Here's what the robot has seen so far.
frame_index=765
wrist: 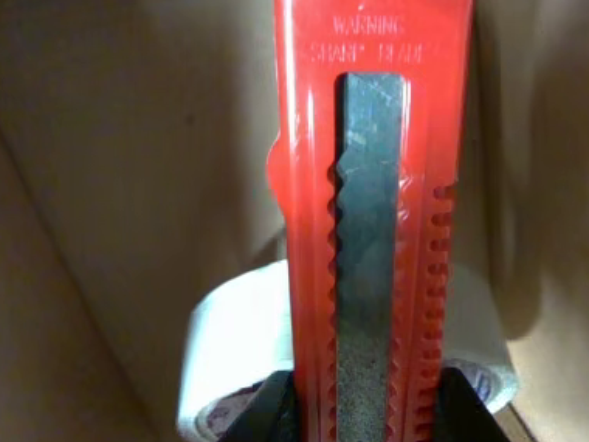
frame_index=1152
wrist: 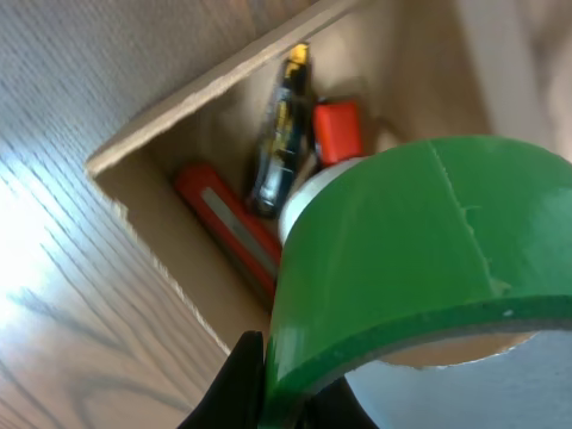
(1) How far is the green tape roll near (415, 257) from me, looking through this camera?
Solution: 2.6 in, roughly.
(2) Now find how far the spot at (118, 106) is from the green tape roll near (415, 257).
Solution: It's about 7.4 in.
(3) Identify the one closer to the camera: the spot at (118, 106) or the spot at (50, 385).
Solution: The spot at (118, 106) is closest.
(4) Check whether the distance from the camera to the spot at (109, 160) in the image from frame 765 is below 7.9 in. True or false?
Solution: True
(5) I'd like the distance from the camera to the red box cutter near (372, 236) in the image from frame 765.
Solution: Estimated at 2.7 in.
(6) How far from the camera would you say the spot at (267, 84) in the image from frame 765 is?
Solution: Close to 5.5 in.
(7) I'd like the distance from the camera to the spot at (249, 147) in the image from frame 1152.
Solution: About 9.1 in from the camera.
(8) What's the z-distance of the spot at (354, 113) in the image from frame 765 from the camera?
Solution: That's 2.5 in.
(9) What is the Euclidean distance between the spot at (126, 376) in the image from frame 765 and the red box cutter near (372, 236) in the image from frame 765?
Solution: Roughly 5.5 in in a straight line.
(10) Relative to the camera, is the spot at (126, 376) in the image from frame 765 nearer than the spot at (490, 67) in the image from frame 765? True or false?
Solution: False
